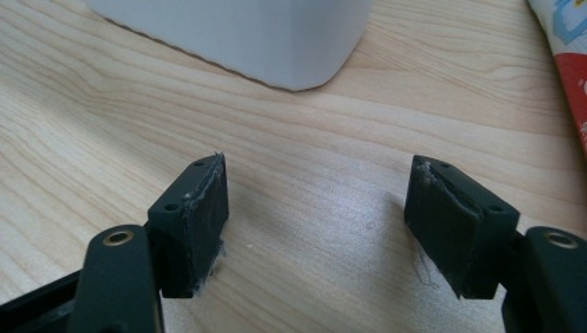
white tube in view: 0
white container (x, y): x=236, y=35
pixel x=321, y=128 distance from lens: 12.4 cm
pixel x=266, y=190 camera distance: 11.1 cm
